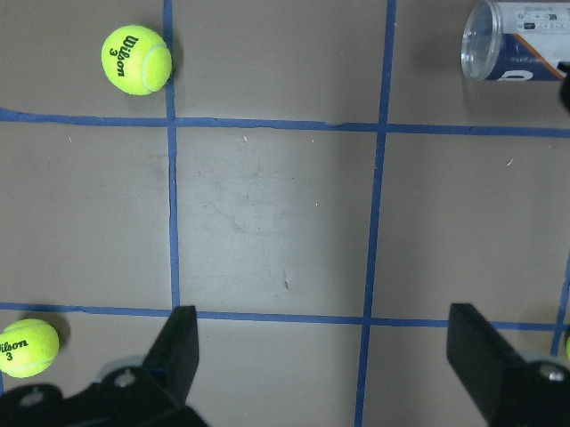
Give an estimate of the distance between point (137, 393) and point (35, 178). Use centimeters. Digits only.
49.5
Distance of point (509, 22) from camera < 50cm? Reply YES or NO.
YES
Is the separation between point (281, 260) and the camera under 70cm? Reply YES or NO.
YES
Distance of point (35, 178) from the lens in centimeters? Digits only.
49.8
Please report the distance between the lens and point (442, 256). Use centimeters. Digits only.
50.9
Depth of point (137, 393) from the viewer in centimeters? Digits only.
9.3
Please estimate how far point (281, 260) lies from point (355, 55). Use centimeters. Digits only.
25.3
Looking from the camera, how much further away is point (449, 399) than point (355, 55) in centimeters? Digits only.
9.7
